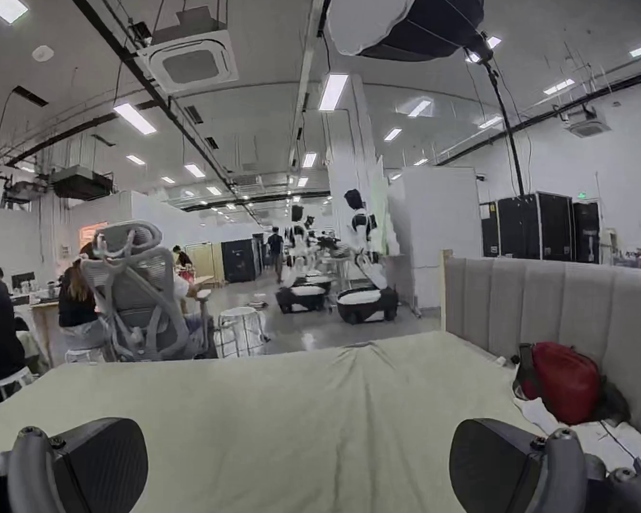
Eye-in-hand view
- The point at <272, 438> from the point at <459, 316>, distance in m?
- 0.90 meters
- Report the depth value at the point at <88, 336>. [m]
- 1.21 meters
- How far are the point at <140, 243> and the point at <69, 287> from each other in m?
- 0.78 meters
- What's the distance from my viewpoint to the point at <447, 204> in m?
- 3.05 meters
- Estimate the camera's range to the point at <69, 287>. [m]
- 1.21 meters
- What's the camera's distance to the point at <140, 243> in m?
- 1.07 meters
